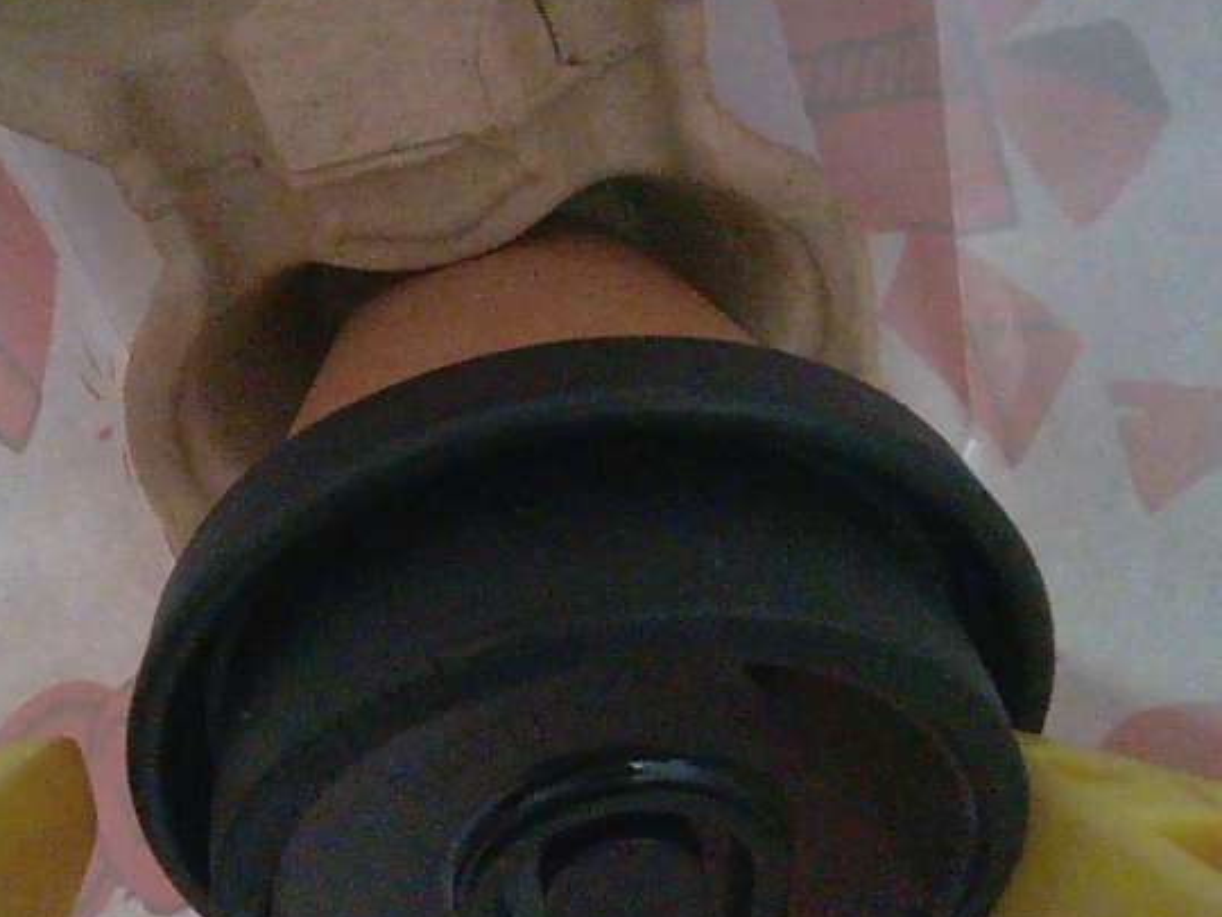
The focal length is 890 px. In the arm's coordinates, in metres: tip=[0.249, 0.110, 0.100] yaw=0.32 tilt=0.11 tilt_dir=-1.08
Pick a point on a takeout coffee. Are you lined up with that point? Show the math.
Takeout coffee: at (612, 621)
Spot straight below the gripper: (510, 775)
Error right in the image ≈ 0.006 m
Error up in the image ≈ 0.038 m
Image right, in the arm's axes = (cos(yaw), sin(yaw)) = (cos(0.32), sin(0.32)) = (0.949, 0.315)
Image up, in the arm's axes = (-sin(yaw), cos(yaw)) = (-0.315, 0.949)
Move = error right × image right + error up × image up = 0.006 × (0.949, 0.315) + 0.038 × (-0.315, 0.949) = (-0.006, 0.038) m
New position = tip + move = (0.249, 0.110) + (-0.006, 0.038) = (0.243, 0.148) m
Distance to move = √((-0.006)² + 0.038²) = 0.038 m
Lined up (within 0.02 m)? 0.038 ≥ 0.02, so no
